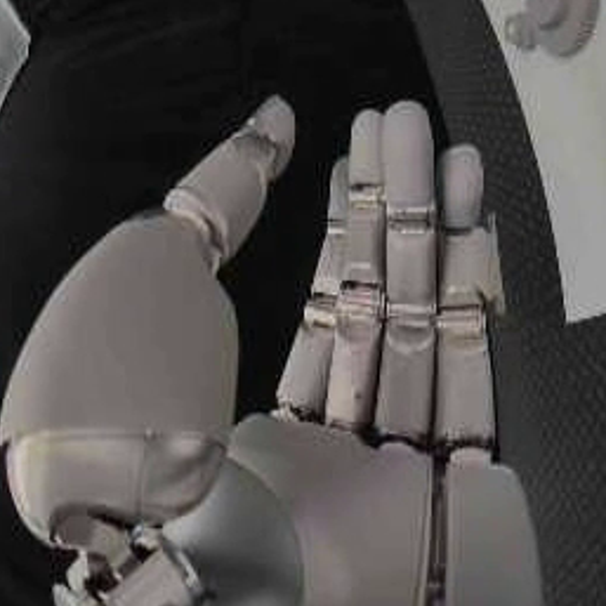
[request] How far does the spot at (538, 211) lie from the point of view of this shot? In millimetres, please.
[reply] 203
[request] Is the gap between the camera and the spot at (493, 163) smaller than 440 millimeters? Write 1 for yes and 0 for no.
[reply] 1
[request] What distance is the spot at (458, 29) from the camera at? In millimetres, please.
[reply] 256
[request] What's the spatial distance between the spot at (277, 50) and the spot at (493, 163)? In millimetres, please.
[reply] 759
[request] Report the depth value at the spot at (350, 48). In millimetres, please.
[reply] 761
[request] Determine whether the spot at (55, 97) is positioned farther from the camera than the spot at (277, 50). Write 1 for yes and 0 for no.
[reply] 1
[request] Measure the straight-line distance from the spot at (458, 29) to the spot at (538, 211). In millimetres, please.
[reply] 172
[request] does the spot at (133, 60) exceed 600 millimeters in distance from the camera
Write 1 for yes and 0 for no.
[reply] 1
